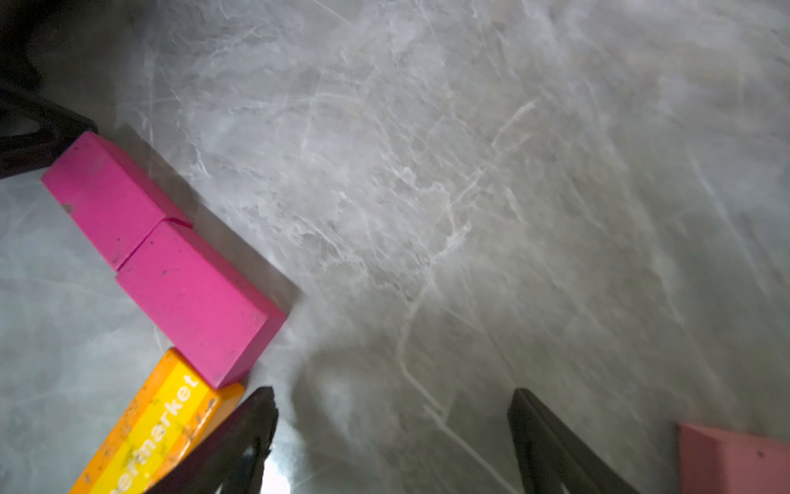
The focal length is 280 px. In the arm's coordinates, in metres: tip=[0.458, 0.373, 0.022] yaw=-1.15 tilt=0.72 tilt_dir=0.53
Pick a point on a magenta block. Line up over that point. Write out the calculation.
Magenta block: at (192, 291)
Where the gripper would land: (396, 398)
Error right in the image ~ -0.075 m
Error up in the image ~ 0.035 m
Image right, in the arm's axes = (cos(yaw), sin(yaw)) = (cos(-1.15), sin(-1.15)) = (0.408, -0.913)
Image up, in the arm's axes = (-sin(yaw), cos(yaw)) = (0.913, 0.408)
Move = error right * image right + error up * image up = -0.075 * (0.408, -0.913) + 0.035 * (0.913, 0.408) = (0.001, 0.083) m
New position = tip + move = (0.458, 0.373) + (0.001, 0.083) = (0.459, 0.456) m
Length of the move = sqrt(0.001**2 + 0.083**2) = 0.083 m
Lined up before moving (within 0.02 m)? 0.083 >= 0.02, so no
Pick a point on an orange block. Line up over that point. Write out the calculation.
Orange block: at (157, 427)
Where the gripper would land: (396, 398)
Error right in the image ~ -0.080 m
Error up in the image ~ -0.008 m
Image right, in the arm's axes = (cos(yaw), sin(yaw)) = (cos(-1.15), sin(-1.15)) = (0.408, -0.913)
Image up, in the arm's axes = (-sin(yaw), cos(yaw)) = (0.913, 0.408)
Move = error right * image right + error up * image up = -0.080 * (0.408, -0.913) + (-0.008) * (0.913, 0.408) = (-0.040, 0.070) m
New position = tip + move = (0.458, 0.373) + (-0.040, 0.070) = (0.418, 0.443) m
Length of the move = sqrt((-0.040)**2 + 0.070**2) = 0.081 m
Lined up before moving (within 0.02 m)? 0.081 >= 0.02, so no
